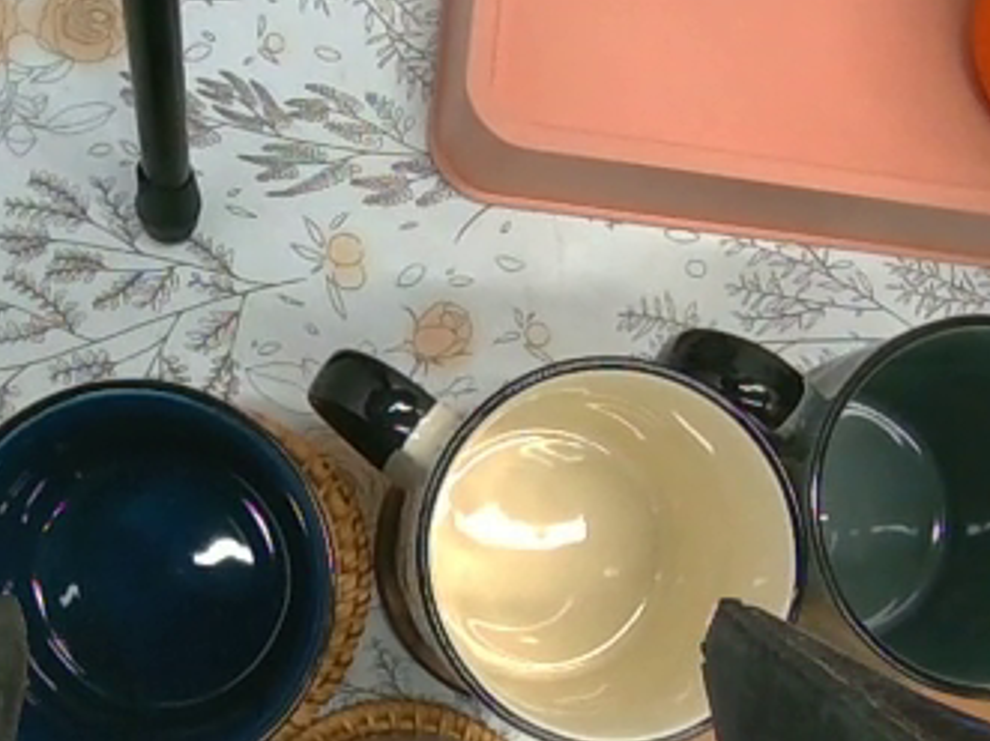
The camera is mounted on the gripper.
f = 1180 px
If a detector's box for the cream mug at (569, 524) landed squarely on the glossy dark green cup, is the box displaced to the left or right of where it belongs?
Right

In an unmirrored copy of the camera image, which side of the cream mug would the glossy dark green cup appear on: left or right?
Right

